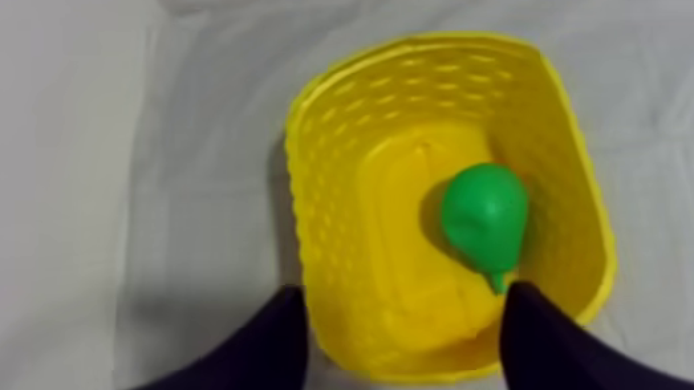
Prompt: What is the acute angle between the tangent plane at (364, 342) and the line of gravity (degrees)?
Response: 12

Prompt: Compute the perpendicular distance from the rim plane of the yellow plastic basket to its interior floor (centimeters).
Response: 11.0

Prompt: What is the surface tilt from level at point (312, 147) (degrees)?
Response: 80

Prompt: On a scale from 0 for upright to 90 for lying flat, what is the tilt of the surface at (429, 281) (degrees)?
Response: 89

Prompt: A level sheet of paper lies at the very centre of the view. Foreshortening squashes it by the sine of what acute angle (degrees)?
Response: 67

